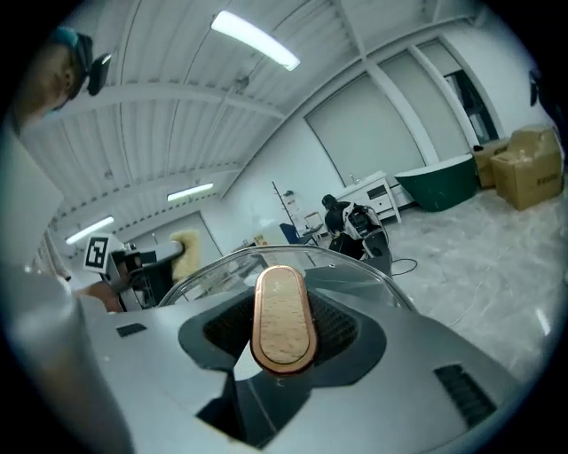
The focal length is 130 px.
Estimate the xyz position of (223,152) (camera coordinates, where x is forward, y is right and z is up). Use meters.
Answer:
(2.864, -1.462, 1.723)

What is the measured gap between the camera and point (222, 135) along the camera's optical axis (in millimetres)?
2279

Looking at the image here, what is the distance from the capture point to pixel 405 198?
1844 mm

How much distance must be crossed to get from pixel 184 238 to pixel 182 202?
505.5cm

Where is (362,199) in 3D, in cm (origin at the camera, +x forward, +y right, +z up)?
(193.9, 125.3, 38.4)

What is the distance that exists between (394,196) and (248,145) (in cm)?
348.2

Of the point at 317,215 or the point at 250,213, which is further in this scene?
the point at 250,213

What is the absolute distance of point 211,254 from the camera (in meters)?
4.499

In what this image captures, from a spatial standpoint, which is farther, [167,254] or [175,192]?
[175,192]

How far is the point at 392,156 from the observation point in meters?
1.874

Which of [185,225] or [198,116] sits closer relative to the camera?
[198,116]

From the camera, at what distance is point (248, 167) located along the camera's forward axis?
3.801m

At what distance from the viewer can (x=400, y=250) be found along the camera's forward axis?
4.005ft

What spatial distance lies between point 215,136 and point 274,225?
281.5 centimetres

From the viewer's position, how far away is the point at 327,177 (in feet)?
8.842

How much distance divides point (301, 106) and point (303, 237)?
2795 mm

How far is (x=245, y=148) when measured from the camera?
3.203 meters

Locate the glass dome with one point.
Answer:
(223, 265)
